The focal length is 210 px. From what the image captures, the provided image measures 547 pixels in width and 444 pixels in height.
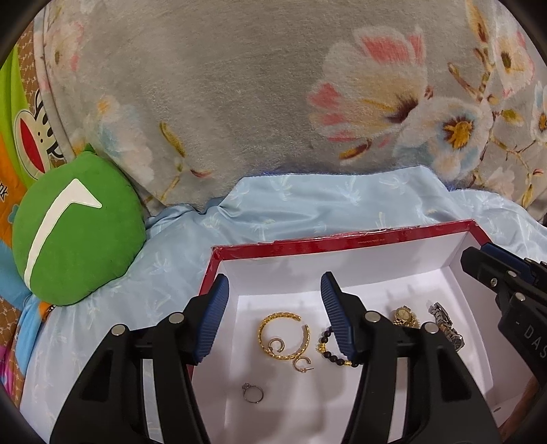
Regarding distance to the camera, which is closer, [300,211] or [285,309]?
[285,309]

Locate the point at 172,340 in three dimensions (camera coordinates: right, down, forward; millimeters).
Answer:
(-37, 43, 62)

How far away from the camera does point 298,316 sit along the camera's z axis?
0.22 metres

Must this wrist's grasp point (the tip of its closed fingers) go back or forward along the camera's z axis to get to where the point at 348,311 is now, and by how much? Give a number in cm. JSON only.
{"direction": "back", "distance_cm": 4.9}

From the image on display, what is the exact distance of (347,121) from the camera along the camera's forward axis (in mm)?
262

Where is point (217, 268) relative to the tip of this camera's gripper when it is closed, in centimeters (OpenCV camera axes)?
(-5.6, 1.2, 7.5)

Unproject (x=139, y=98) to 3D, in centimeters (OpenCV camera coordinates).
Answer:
(-20.5, -18.9, 23.2)

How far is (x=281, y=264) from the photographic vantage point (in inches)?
8.56

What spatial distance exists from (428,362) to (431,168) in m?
0.36

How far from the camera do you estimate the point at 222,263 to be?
8.49 inches

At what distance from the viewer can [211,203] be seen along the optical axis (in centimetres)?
39.3

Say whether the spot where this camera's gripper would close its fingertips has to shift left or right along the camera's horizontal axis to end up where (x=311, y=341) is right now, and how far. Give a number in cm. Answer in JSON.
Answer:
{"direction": "right", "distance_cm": 4.1}

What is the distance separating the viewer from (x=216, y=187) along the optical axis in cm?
36.6

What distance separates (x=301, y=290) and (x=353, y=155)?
219 mm

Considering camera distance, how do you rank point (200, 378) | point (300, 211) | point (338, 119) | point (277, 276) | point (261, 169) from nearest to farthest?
point (200, 378) < point (277, 276) < point (338, 119) < point (300, 211) < point (261, 169)

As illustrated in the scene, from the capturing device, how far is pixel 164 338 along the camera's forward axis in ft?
0.20

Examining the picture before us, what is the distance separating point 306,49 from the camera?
18.8 centimetres

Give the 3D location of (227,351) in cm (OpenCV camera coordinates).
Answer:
(-4.9, 13.9, 19.1)

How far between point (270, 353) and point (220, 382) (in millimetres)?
62

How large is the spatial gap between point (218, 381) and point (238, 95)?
0.34m

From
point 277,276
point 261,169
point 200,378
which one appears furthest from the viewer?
point 261,169

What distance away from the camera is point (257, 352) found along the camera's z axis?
0.20 metres

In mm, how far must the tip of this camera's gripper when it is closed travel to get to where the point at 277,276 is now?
103

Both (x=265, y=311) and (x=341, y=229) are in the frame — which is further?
(x=341, y=229)

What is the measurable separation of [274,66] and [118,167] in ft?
1.16

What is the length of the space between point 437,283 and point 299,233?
0.22 m

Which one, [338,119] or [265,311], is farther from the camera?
[338,119]
